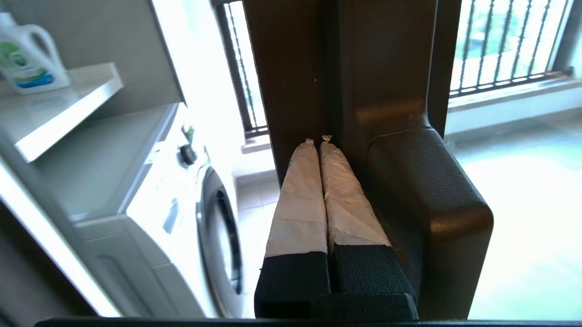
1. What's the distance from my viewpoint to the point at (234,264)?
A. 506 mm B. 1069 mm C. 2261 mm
B.
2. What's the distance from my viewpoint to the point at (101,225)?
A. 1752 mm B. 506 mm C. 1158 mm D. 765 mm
B.
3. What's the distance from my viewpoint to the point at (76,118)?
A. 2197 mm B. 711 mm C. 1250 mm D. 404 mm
B.
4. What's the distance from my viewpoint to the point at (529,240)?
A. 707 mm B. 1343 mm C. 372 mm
B.
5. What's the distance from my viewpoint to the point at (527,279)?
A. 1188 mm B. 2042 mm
A.
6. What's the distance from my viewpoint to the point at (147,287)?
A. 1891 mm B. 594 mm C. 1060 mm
B.
